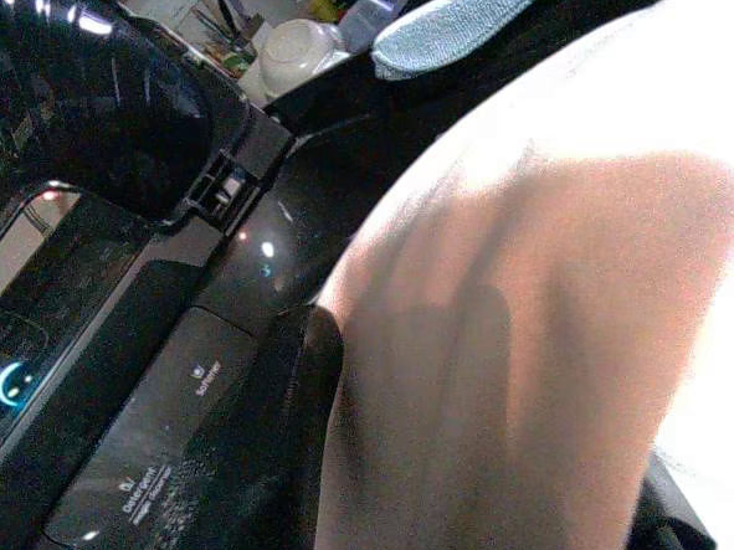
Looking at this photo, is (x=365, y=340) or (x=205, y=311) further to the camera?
(x=205, y=311)

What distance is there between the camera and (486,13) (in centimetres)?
25.1

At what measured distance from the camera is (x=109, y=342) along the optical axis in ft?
1.066

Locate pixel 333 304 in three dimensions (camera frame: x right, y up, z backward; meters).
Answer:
(-0.008, -0.007, -0.118)

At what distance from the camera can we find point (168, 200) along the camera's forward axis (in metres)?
0.386

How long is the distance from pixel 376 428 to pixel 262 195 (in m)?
0.324

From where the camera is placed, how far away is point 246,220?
37.4 centimetres

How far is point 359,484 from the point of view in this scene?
3.43 inches

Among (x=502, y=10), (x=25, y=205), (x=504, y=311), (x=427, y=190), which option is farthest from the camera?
(x=25, y=205)

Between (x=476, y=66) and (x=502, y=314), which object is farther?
(x=476, y=66)

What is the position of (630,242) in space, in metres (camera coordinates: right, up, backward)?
(0.033, 0.004, -0.062)

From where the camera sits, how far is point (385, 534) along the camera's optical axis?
0.254 feet

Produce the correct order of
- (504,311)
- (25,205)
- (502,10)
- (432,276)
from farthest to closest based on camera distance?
1. (25,205)
2. (502,10)
3. (432,276)
4. (504,311)

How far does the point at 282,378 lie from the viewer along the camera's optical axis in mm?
76

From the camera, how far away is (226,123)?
1.306ft

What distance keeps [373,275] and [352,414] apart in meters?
0.033

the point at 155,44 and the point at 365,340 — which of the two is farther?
the point at 155,44

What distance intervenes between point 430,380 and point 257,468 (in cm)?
3.1

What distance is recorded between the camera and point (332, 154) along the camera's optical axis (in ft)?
1.268

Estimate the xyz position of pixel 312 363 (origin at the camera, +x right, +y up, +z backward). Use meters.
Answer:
(-0.009, -0.014, -0.079)

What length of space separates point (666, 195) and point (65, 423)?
34.5cm

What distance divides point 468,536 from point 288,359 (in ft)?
0.118
